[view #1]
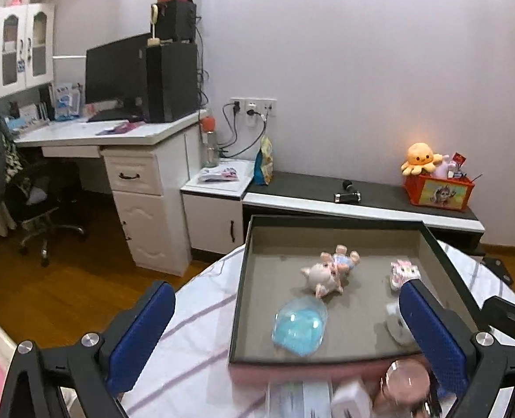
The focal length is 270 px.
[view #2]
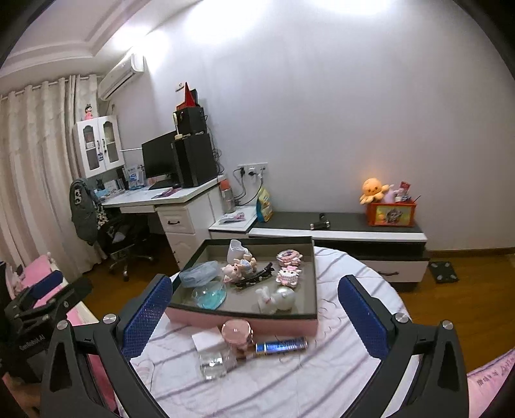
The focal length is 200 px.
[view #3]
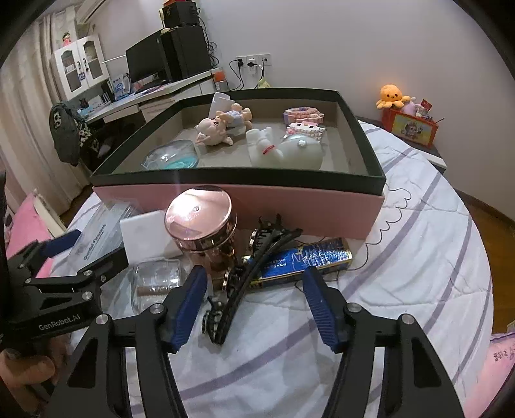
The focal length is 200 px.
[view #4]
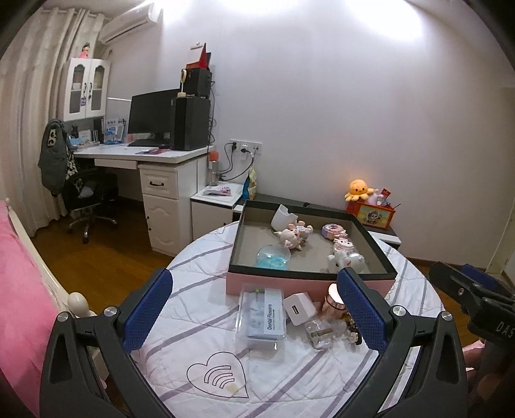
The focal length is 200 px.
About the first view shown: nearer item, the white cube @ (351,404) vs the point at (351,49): white cube @ (351,404)
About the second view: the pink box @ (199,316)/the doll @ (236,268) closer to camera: pink box
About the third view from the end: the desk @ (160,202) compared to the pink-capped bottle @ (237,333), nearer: pink-capped bottle
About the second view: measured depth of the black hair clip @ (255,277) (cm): 41.3
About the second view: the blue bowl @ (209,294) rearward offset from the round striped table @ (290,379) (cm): 16.8
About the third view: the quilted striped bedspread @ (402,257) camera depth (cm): 12.3
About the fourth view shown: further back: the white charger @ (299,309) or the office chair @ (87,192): office chair
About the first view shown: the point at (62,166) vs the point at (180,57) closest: point at (180,57)
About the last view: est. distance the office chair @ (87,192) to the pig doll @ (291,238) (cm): 166.9
